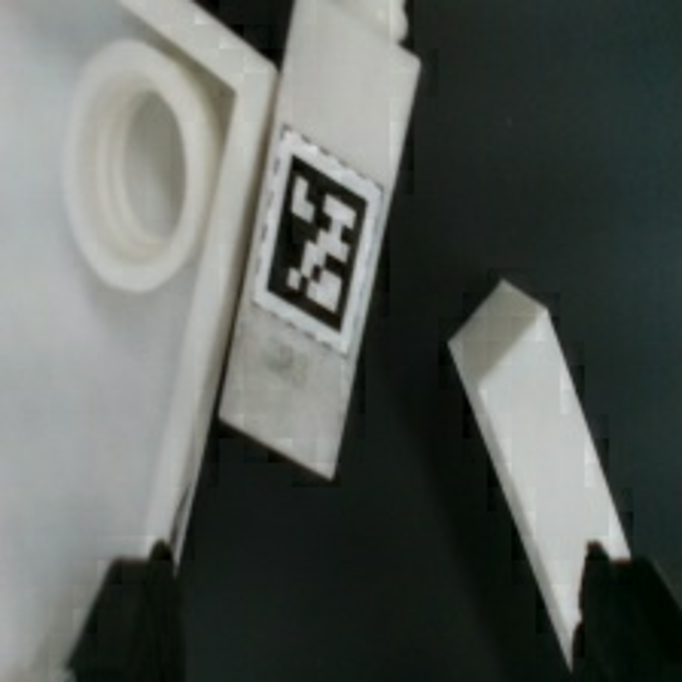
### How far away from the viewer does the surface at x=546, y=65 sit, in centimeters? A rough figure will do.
14

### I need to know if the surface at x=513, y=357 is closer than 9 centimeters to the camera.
Nope.

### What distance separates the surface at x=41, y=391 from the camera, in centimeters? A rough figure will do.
15

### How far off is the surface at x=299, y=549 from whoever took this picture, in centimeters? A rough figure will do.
16

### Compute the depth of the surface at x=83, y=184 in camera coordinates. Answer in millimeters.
121

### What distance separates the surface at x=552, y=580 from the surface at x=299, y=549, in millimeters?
76

